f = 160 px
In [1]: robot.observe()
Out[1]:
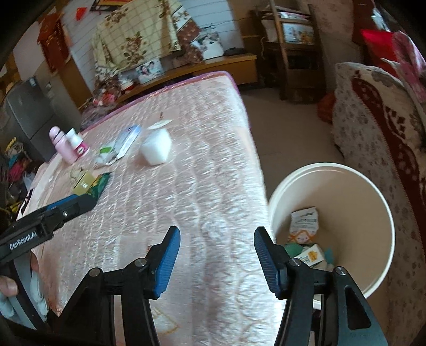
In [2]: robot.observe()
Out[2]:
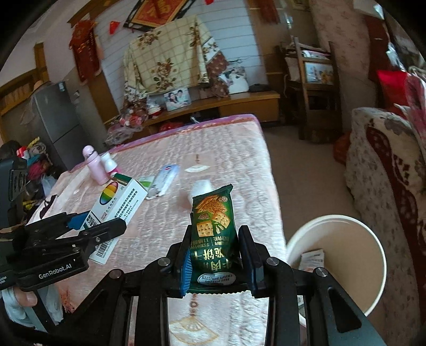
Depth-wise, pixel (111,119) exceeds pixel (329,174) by 79.8 cm.
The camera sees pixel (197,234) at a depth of 10.3 cm.
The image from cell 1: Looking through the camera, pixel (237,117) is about 28.9 cm away.
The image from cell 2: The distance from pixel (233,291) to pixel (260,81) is 176.8 cm.
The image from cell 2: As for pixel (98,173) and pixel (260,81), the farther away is pixel (260,81).
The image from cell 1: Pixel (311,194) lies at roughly 33.2 cm from the camera.
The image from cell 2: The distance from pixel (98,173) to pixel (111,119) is 169.0 cm.
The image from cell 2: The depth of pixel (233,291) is 8.6 cm.
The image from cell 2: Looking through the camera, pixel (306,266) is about 40.1 cm away.
